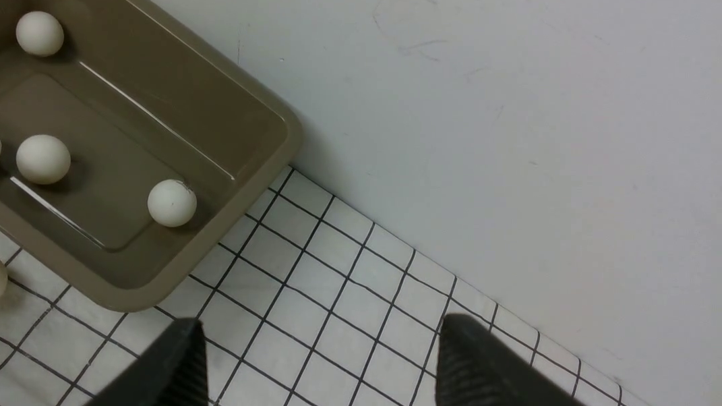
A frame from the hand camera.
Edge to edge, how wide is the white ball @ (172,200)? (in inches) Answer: 1.5 inches
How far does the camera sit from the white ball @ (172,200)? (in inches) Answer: 19.5 inches
